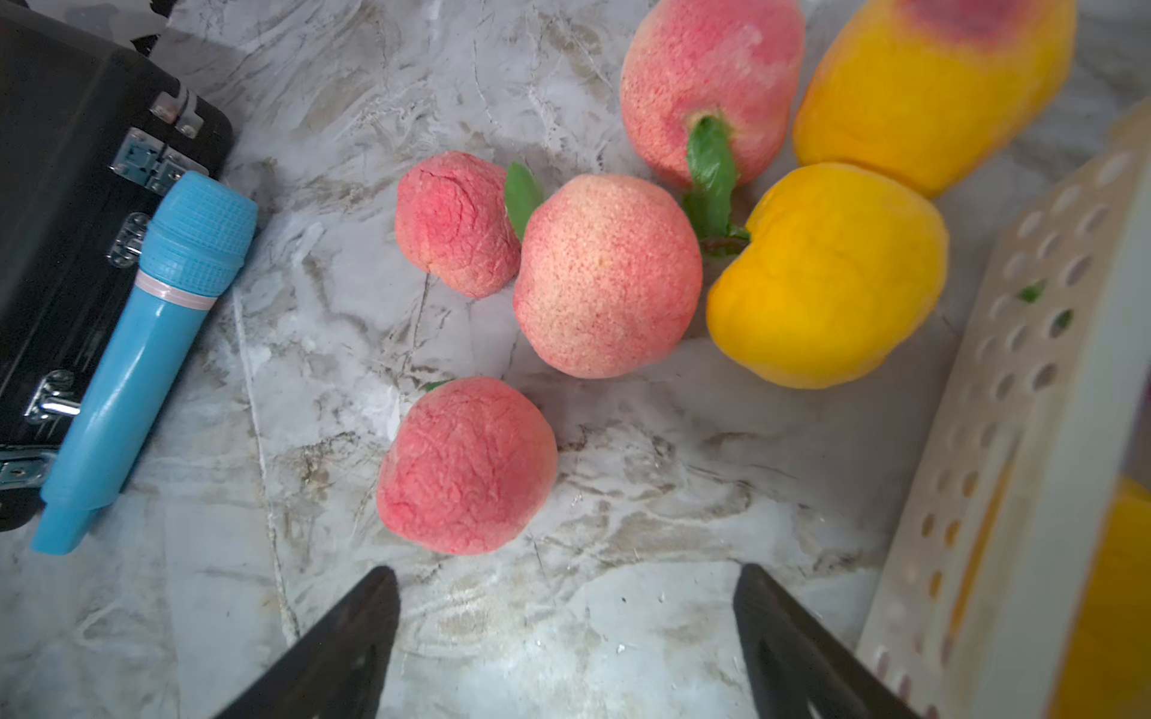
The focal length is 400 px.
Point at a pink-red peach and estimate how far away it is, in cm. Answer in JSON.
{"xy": [713, 58], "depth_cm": 13.5}
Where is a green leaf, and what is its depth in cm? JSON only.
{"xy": [709, 148], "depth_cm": 15.1}
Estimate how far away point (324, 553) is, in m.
0.218
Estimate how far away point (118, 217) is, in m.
0.247
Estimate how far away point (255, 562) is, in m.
0.229
